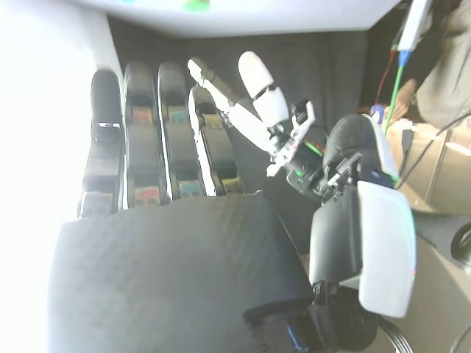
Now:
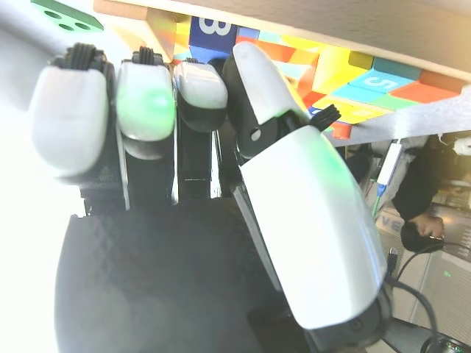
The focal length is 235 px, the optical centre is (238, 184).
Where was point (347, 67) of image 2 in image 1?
out of view
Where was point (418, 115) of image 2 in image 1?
out of view
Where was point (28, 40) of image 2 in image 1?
out of view
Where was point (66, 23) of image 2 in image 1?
out of view
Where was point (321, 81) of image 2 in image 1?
out of view
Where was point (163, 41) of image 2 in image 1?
out of view
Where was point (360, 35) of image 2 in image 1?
out of view
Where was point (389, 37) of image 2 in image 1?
out of view
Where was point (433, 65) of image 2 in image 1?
out of view
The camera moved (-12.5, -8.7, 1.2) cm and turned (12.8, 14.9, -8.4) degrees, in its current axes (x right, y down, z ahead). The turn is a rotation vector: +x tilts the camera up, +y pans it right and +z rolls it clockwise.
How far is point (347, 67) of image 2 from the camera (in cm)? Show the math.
In image 1: out of view, so can't triangulate
Estimated depth: about 13.6 cm
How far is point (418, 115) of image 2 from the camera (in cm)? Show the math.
In image 1: out of view, so can't triangulate
Estimated depth: about 30.4 cm
